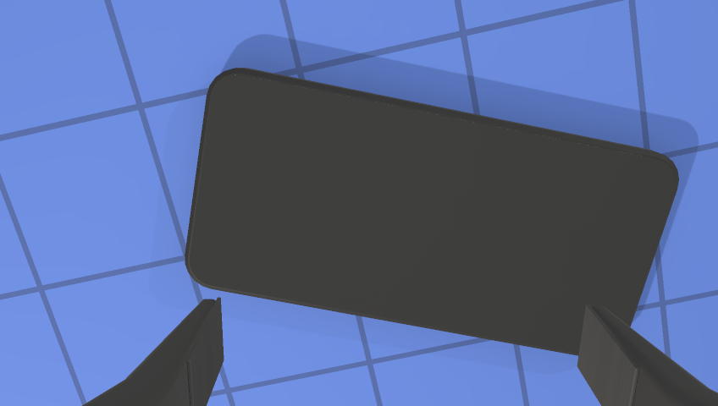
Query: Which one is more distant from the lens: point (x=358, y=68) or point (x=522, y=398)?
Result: Point (x=522, y=398)
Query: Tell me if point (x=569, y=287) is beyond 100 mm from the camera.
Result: Yes
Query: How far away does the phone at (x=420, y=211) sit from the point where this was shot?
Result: 200 mm
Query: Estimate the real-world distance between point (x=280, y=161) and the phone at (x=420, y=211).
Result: 48 mm
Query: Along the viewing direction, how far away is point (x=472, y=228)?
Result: 201 mm
